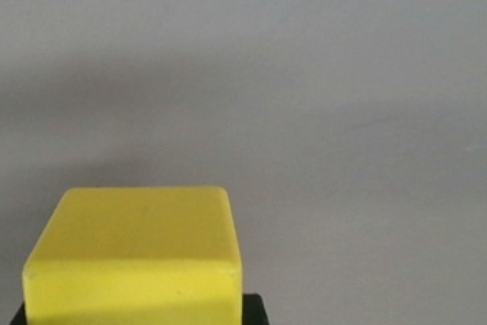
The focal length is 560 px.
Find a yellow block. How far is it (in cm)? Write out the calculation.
Position in the image: (132, 269)
Edge pixels: (28, 316), (241, 316)
Apparent span = 241 - 28 = 213 px
Physical span: about 4.9 cm
Distance = focal length * physical span / apparent span = 560 * 4.9 / 213 = 12.9 cm
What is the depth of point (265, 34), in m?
0.270
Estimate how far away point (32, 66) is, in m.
0.277
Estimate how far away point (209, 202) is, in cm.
16.0
